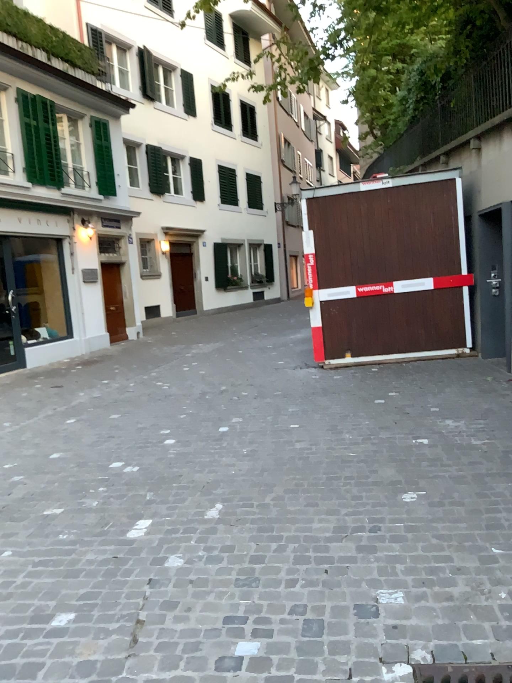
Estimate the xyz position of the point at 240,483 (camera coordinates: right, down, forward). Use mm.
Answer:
(-99, 997, 3805)

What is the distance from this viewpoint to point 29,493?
13.1ft

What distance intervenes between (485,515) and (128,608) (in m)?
1.85

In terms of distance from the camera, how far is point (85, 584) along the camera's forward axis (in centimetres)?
264

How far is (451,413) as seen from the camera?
490 cm

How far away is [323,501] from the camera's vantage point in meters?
3.35

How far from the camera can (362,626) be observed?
216 centimetres

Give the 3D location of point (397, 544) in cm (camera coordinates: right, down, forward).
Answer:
(69, 102, 275)

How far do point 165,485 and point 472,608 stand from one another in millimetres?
2215

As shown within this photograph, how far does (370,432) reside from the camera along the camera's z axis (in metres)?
4.68

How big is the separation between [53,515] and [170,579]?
4.21 feet

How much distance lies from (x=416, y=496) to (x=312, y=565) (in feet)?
3.14

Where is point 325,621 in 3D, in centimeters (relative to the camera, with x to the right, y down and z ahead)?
(27, 112, 221)

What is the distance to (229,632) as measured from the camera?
2195mm

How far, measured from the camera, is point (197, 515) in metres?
3.33

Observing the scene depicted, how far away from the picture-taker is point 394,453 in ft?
13.4
